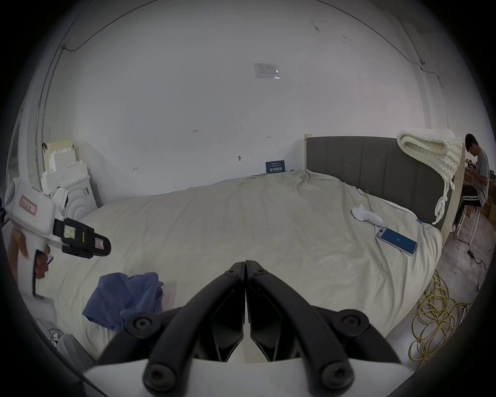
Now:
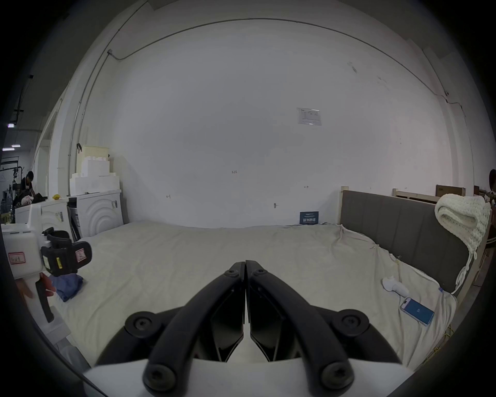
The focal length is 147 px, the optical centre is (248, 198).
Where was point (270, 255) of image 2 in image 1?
[236, 200]
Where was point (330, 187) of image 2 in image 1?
[293, 136]
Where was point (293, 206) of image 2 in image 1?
[258, 157]
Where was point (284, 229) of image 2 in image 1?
[250, 179]
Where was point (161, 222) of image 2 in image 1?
[132, 197]
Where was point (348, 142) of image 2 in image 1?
[309, 93]
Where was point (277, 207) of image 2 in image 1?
[242, 159]
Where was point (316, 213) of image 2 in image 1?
[282, 162]
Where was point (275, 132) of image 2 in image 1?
[233, 88]
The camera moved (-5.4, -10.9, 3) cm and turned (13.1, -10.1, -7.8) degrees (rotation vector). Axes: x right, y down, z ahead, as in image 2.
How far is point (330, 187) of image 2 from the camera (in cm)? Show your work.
Match in image 1: (293, 136)
Lens distortion: too large to triangulate
Estimated depth ≈ 116.9 cm
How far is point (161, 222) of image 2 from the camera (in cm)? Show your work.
Match in image 1: (132, 197)
Lens distortion: too large to triangulate
Estimated depth ≈ 126.2 cm
